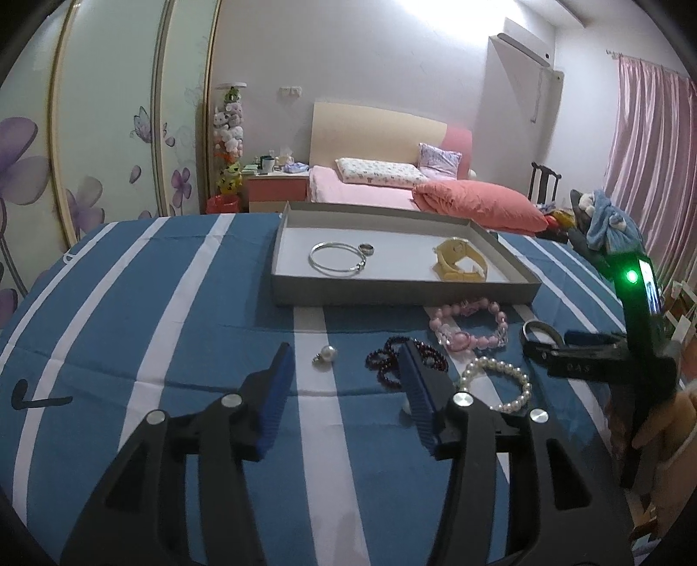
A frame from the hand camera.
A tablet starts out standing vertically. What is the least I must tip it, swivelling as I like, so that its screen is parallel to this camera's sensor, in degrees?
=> 35
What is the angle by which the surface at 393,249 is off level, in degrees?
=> 2
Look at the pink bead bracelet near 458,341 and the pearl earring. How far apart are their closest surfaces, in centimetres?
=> 9.3
